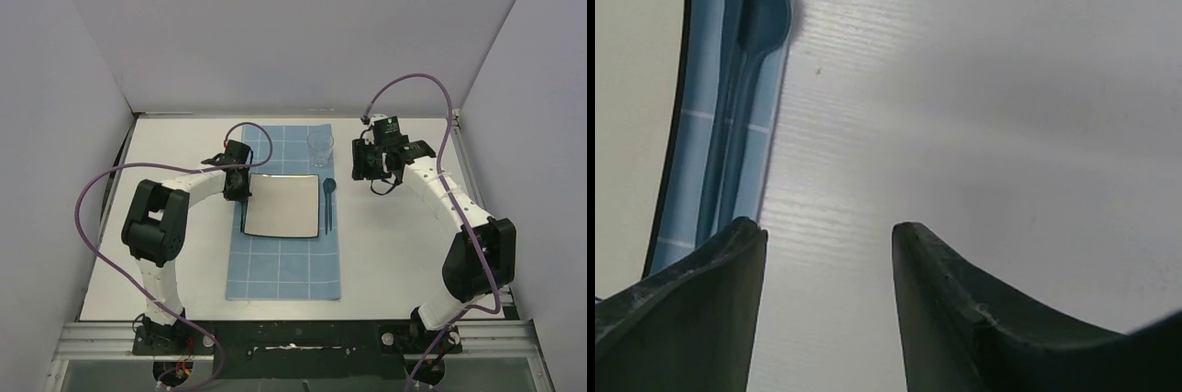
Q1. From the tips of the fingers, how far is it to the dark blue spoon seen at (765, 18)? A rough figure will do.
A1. 16 cm

